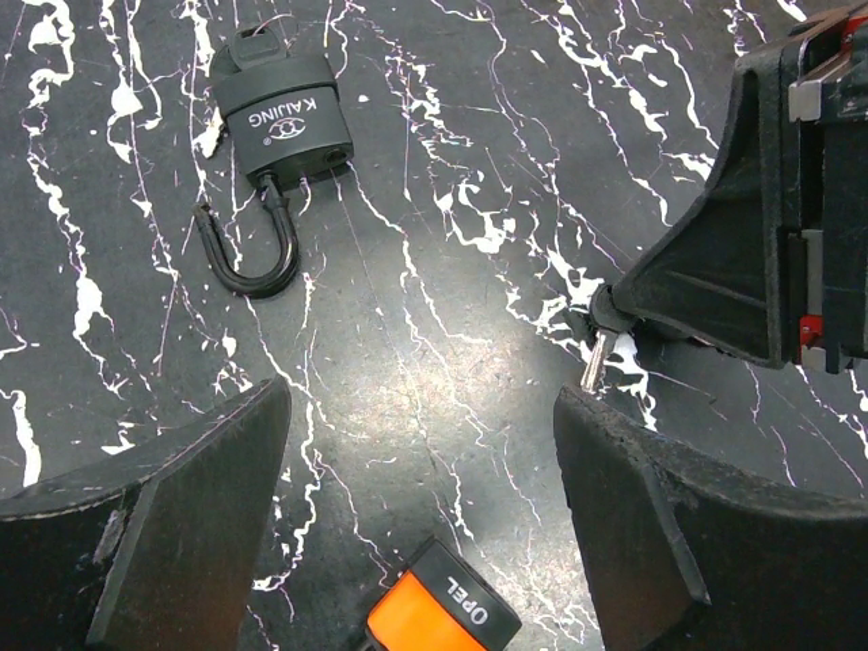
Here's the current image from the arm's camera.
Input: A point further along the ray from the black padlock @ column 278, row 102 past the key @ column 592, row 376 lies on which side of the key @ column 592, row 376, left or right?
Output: right
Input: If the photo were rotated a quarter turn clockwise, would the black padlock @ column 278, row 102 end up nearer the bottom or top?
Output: top
